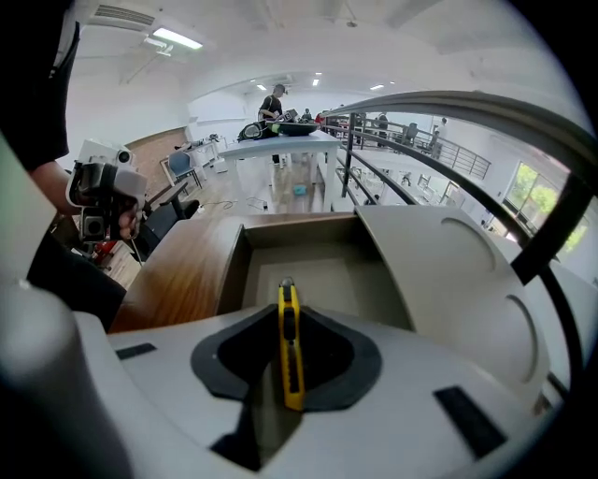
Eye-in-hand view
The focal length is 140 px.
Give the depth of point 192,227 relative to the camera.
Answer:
Approximately 23.2 centimeters.
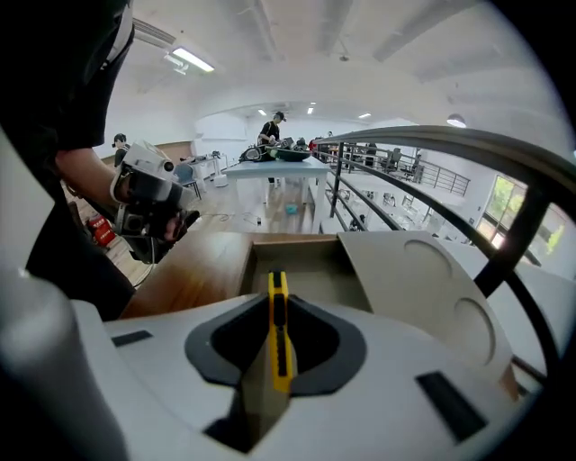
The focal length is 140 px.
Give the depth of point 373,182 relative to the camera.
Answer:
Approximately 357.8 centimeters.
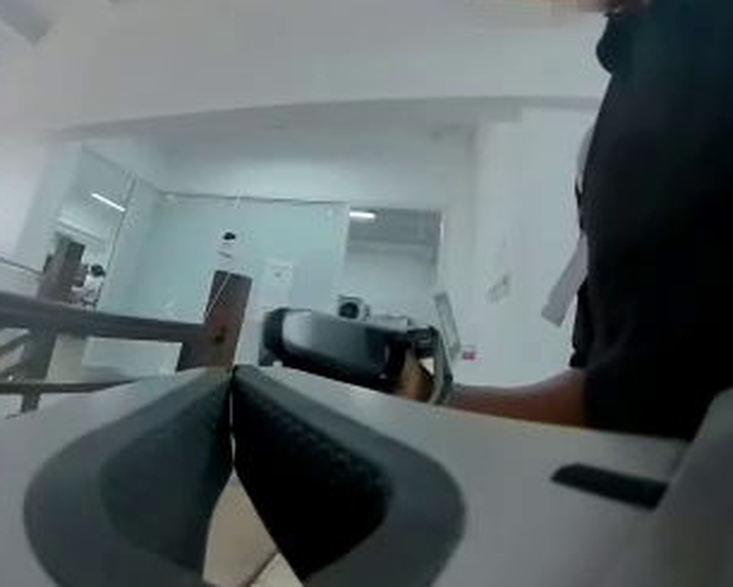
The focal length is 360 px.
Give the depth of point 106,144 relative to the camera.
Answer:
Approximately 295.1 centimeters.
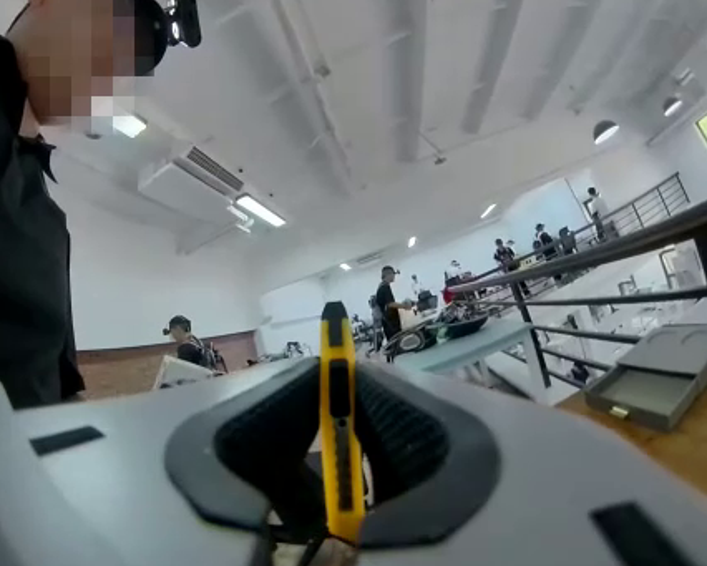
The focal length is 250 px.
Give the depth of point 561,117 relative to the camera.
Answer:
Approximately 374.8 centimeters.
